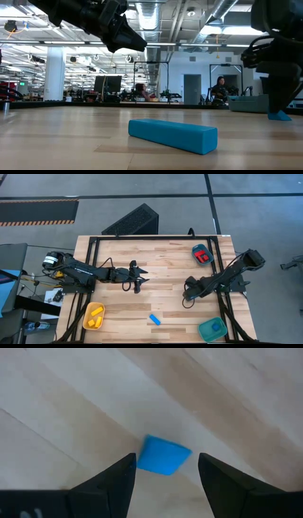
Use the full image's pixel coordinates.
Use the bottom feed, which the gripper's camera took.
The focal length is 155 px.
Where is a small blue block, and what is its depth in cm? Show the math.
Position in the image: (164, 456)
Endpoints: (141, 450), (183, 463)
Size in the image = √((183 − 141)² + (463 − 450)²) = 44 px
Real size ≈ 3.8 cm
Depth = focal length × real size ÷ size in the image = 155 × 3.8 ÷ 44 = 13.4 cm
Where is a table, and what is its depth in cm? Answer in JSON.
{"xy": [71, 409], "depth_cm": 12.1}
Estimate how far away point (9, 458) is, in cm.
11.8
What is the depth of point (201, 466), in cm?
10.1
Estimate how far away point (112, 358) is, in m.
0.121
